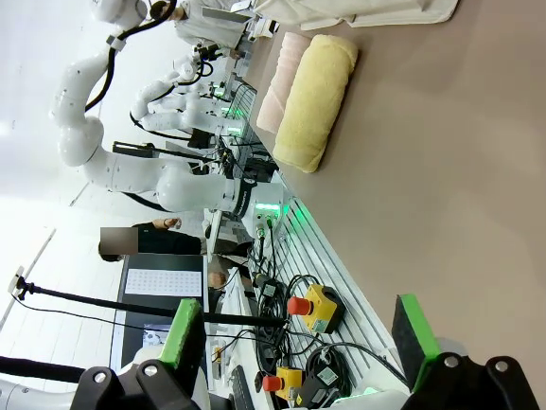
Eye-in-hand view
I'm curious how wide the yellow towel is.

8.2 cm wide.

